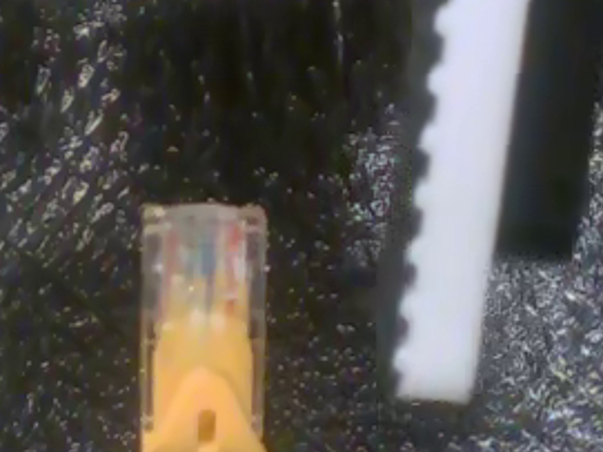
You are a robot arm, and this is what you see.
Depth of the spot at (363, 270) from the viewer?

Roughly 36.6 centimeters

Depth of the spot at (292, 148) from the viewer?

Roughly 36.9 centimeters

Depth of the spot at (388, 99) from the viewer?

Roughly 36.9 centimeters

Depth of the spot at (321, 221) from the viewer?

Roughly 36.8 centimeters

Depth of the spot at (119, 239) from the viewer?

Roughly 36.9 centimeters

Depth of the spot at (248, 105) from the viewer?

Roughly 37.0 centimeters

